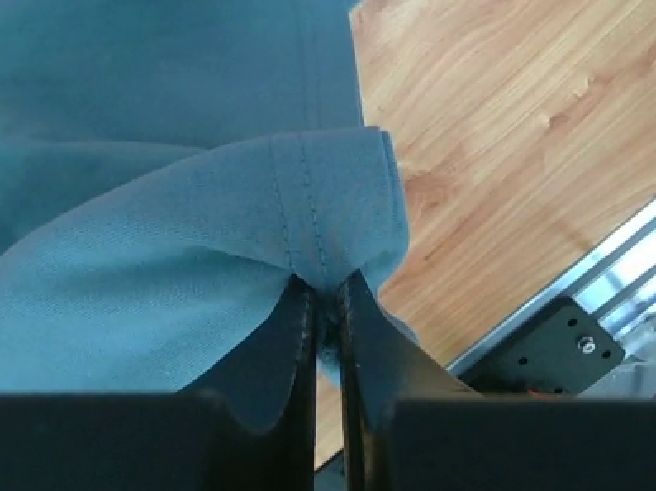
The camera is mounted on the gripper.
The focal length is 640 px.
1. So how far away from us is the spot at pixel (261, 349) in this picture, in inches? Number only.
3.7
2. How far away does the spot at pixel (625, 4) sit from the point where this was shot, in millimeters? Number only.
313
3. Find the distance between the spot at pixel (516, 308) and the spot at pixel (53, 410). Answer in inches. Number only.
15.6
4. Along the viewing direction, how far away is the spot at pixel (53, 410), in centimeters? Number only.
3.5
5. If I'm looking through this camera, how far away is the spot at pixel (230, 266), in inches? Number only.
6.3
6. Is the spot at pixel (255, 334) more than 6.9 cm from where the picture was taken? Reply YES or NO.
YES.
